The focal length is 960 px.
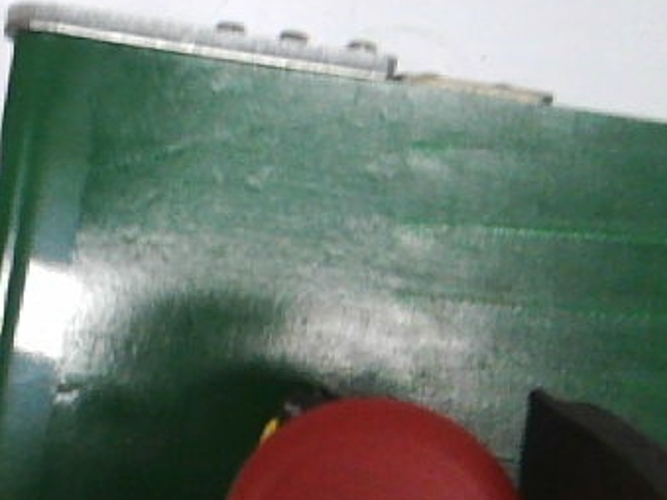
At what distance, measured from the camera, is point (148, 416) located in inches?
7.43

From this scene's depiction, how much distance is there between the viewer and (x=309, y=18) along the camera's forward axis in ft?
0.881

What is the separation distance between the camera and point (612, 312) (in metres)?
0.201

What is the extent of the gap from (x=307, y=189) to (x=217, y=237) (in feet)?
0.068

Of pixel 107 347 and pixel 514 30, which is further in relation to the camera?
pixel 514 30

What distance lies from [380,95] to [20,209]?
0.076 meters

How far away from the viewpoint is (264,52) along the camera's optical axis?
19.4 centimetres

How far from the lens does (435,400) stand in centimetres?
19.5

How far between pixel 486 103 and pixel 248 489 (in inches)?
4.40

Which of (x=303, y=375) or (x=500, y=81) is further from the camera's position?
(x=500, y=81)

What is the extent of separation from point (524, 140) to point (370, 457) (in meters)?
0.104

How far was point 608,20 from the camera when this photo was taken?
0.909ft

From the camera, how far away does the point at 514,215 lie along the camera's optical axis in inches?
7.86

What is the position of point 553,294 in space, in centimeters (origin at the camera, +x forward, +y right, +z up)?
(20.0, 4.4, -0.9)

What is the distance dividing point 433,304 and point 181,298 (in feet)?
0.166

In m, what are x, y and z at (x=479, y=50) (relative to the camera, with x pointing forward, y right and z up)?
(0.273, 0.040, 0.055)

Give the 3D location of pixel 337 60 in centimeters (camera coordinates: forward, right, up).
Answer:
(19.6, 0.1, 3.8)

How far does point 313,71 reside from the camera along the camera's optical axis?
196mm

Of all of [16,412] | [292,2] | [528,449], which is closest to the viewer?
[528,449]

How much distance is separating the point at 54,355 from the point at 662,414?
122 mm

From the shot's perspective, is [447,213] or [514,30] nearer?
[447,213]

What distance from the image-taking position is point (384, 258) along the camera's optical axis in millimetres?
196

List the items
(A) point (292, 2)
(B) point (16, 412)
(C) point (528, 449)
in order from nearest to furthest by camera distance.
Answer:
(C) point (528, 449) → (B) point (16, 412) → (A) point (292, 2)
